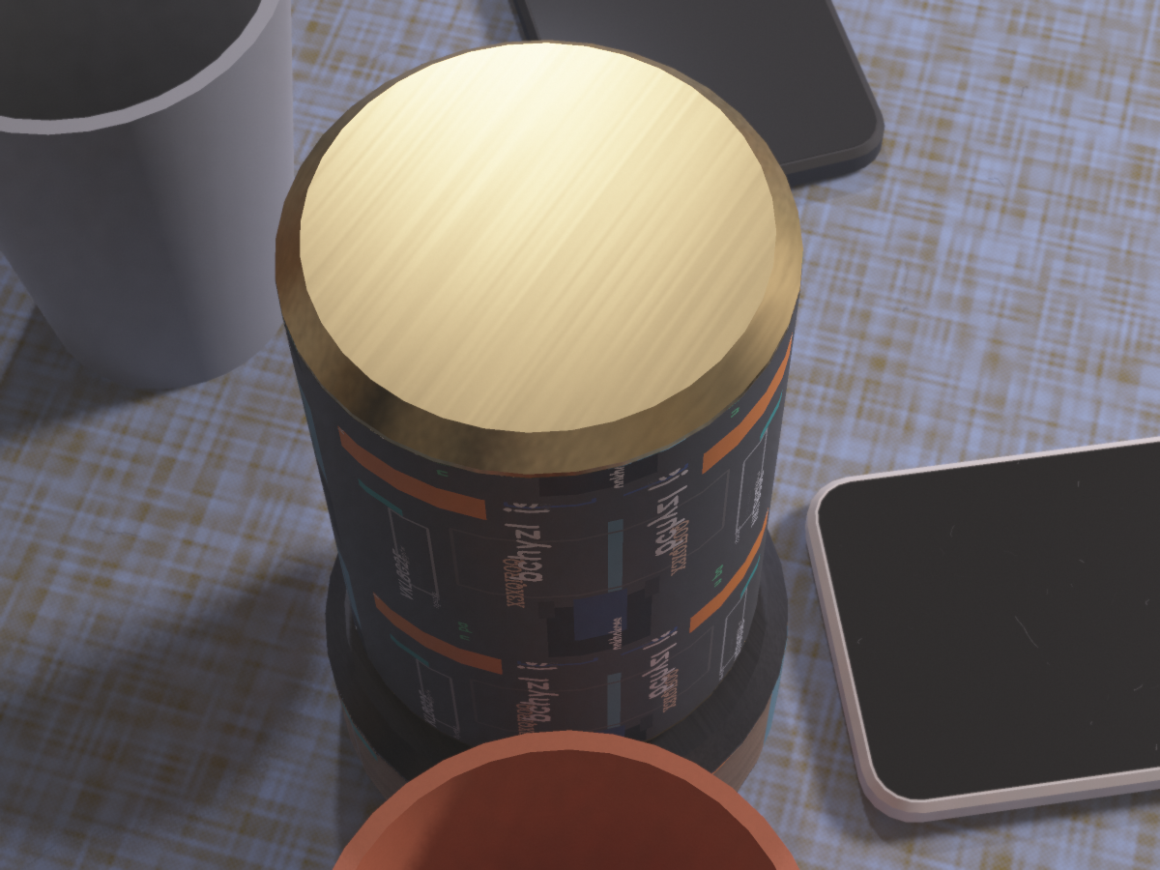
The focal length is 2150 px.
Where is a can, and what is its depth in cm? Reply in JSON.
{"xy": [544, 381], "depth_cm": 28.5}
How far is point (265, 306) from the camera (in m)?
0.448
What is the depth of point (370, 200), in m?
0.300
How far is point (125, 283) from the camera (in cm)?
41.2
